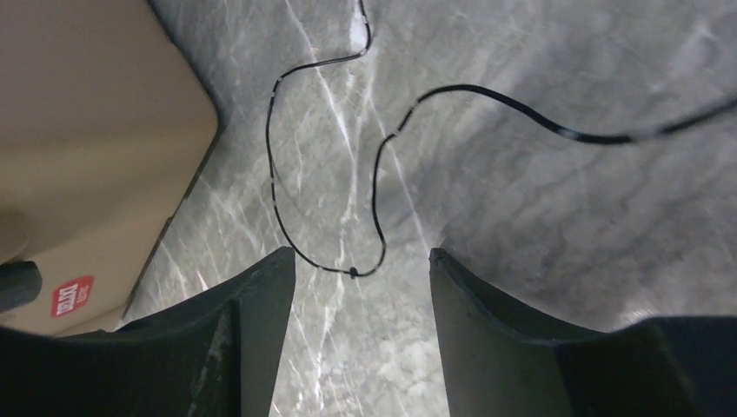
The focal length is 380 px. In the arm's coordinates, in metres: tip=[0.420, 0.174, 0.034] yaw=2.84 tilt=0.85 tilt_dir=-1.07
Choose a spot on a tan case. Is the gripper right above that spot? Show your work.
Tan case: at (109, 117)
Where the gripper would land: (393, 237)
Offset right in the picture ≈ -0.102 m
Offset up in the picture ≈ 0.051 m
Picture right, in the arm's axes = (cos(yaw), sin(yaw)) = (cos(2.84), sin(2.84)) = (-0.955, 0.297)
Picture up, in the arm's axes = (-sin(yaw), cos(yaw)) = (-0.297, -0.955)
Move = offset right × picture right + offset up × picture up = -0.102 × (-0.955, 0.297) + 0.051 × (-0.297, -0.955) = (0.082, -0.079) m
Target = tip + move = (0.420, 0.174) + (0.082, -0.079) = (0.502, 0.095) m
Length of the move = √(0.082² + (-0.079)²) = 0.114 m
Lined up (within 0.02 m)? 0.114 ≥ 0.02, so no
